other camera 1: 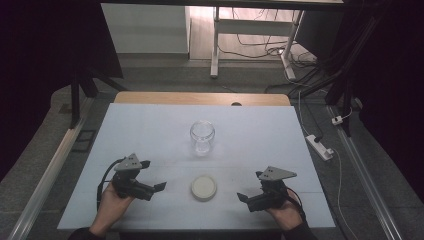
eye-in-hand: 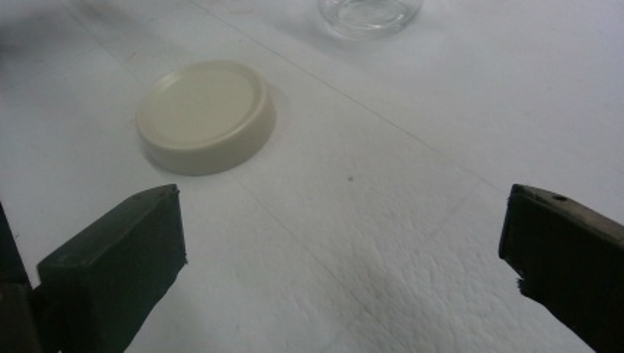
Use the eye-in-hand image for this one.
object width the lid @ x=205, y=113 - 7.6 centimeters.
